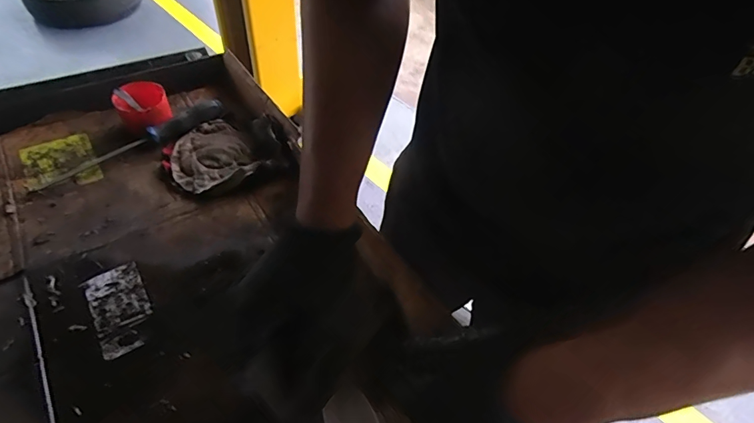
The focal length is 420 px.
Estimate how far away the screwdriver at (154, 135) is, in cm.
56.5
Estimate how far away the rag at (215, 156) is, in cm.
55.5
